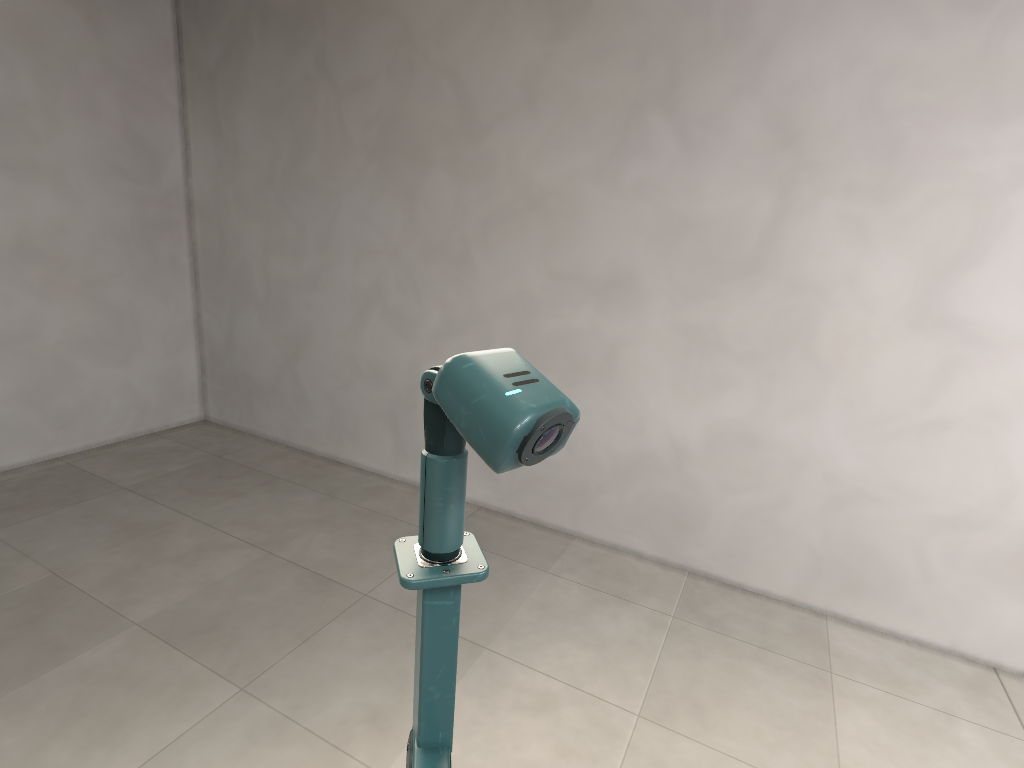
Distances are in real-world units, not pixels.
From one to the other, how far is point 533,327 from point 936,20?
193.7 centimetres

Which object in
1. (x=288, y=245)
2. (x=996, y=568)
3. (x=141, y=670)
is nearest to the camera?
(x=141, y=670)

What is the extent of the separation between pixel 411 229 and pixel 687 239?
1.523 meters

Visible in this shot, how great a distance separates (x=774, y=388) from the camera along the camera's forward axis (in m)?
2.371

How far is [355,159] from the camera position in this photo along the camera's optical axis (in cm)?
316.4

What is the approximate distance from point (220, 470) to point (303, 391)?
71.0 centimetres

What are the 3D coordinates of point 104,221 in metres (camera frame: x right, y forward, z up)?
(-2.594, 3.451, 1.035)

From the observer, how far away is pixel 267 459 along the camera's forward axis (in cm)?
364.9

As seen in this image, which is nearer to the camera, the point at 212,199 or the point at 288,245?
the point at 288,245

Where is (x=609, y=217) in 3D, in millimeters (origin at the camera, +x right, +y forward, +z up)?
(460, 2558, 786)

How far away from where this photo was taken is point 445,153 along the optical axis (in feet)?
9.477

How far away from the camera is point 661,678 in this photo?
79.01 inches

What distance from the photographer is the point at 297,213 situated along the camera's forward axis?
3449mm

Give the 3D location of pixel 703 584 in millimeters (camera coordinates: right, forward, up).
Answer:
(922, 2608, -965)

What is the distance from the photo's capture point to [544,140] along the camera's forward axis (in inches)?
103.56

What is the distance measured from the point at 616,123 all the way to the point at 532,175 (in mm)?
462

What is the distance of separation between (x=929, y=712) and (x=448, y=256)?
9.324 feet

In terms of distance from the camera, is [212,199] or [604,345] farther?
[212,199]

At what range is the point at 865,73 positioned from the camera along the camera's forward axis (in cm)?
202.6

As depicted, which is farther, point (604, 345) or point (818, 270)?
point (604, 345)

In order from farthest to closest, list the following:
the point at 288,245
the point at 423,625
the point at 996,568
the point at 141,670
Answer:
the point at 288,245, the point at 996,568, the point at 141,670, the point at 423,625

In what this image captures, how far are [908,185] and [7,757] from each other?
346.6 cm

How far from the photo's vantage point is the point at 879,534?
2.291m
